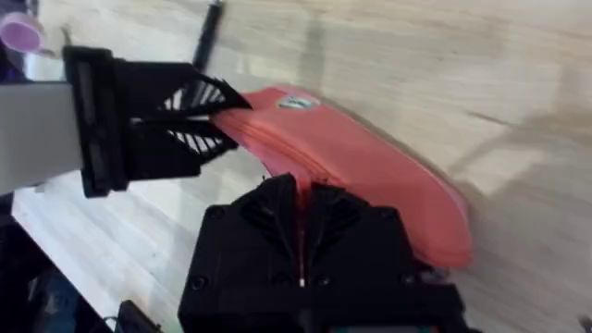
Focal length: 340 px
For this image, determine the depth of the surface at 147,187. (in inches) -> about 18.6 in
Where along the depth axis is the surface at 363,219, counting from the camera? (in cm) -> about 14.2 cm
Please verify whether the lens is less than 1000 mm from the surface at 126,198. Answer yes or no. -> yes
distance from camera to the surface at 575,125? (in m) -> about 0.223 m
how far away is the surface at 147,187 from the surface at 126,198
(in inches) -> about 2.2 in
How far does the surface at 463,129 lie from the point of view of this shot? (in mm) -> about 259 mm
